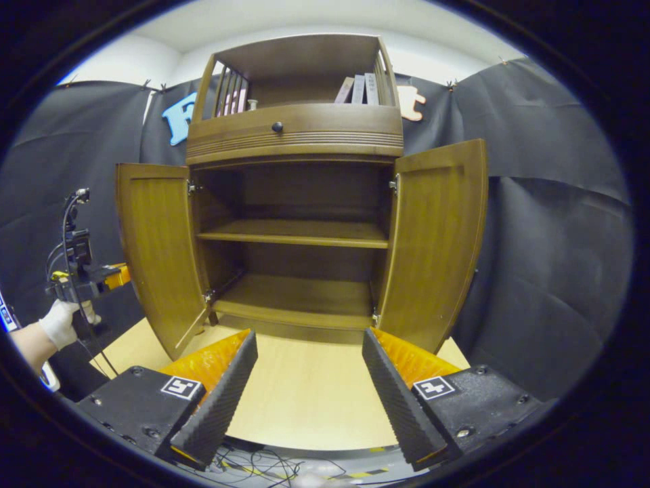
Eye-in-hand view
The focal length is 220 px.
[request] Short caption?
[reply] Open wooden cabinet facing a gripper
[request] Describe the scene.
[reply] A brown wooden cabinet stands with both doors open, showing empty shelves inside, while a few books sit in its upper section. Black curtains hang around it, and black and orange gripper jaws reach in from the bottom. On the left, a gloved hand is near another black and orange device.
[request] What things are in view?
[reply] A wooden cabinet, some books, a light wooden surface, black curtains, decorative letters, cables, a gloved hand and gripper devices.
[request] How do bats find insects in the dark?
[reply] Many bats use echolocation, making calls and listening for the echoes.
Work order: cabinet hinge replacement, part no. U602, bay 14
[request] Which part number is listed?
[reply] U602
[request] Is the camera closer to the light wooden tabletop at <307, 400> than to pixel <444, 383>? Answer yes or no.
[reply] no
